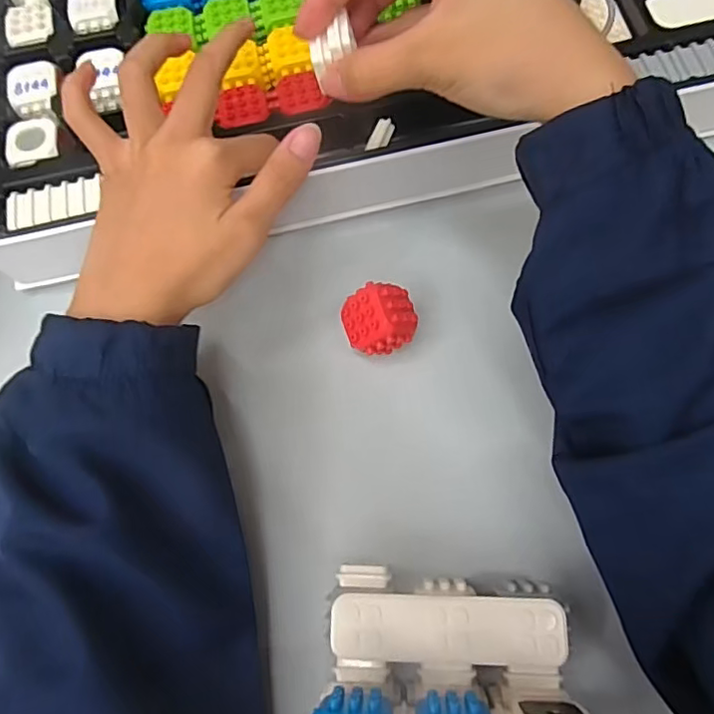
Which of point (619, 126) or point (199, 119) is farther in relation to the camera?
point (199, 119)

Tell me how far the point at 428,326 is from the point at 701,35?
239mm

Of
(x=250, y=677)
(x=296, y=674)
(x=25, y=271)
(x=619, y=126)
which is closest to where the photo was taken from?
(x=619, y=126)

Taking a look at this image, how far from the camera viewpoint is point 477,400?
0.340 meters

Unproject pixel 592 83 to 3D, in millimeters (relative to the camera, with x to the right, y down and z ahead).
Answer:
(87, -101, 203)

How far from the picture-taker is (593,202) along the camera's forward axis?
21.3cm

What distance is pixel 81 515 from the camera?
24.8 cm

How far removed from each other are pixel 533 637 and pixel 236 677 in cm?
13.7

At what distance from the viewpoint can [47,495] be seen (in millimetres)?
251

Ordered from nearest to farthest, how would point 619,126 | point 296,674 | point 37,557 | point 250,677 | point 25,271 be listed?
point 619,126, point 37,557, point 250,677, point 296,674, point 25,271

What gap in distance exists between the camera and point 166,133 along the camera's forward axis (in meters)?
0.279

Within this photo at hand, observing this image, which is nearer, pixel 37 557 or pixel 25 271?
pixel 37 557

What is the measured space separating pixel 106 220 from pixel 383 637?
0.782 feet

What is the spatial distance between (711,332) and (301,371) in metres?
0.216

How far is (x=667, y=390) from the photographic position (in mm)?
224

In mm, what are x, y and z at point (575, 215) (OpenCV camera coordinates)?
(85, -55, 217)

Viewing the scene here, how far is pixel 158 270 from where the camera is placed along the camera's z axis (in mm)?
266

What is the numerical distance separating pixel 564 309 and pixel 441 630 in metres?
0.156

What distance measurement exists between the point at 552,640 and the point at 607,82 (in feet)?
0.773

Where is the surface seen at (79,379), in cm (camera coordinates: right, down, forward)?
(-12.0, 0.9, 25.5)

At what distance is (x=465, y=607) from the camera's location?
27.2 cm

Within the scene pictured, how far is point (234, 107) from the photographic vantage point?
347 millimetres

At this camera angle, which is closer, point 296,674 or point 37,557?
point 37,557
